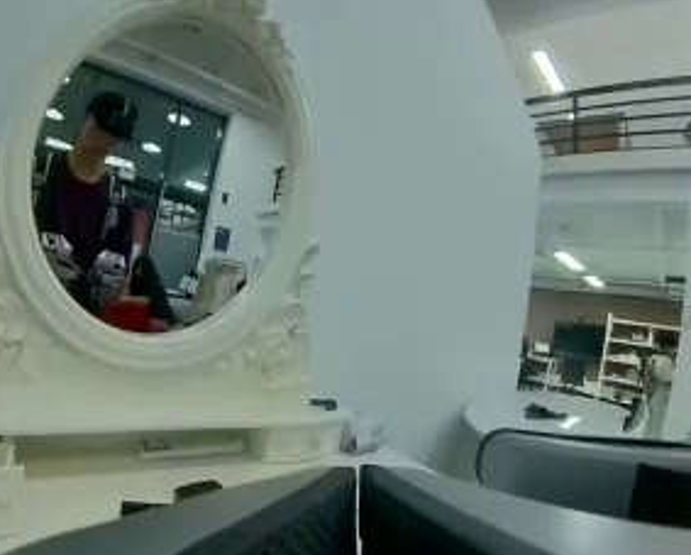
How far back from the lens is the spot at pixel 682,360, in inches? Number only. 106.7
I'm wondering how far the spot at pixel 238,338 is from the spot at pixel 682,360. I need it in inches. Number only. 157.7
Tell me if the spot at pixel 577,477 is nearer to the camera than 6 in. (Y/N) Y
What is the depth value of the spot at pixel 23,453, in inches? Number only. 15.7
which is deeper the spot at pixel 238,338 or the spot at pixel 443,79 spot at pixel 443,79
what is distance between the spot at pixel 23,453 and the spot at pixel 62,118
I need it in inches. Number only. 19.6
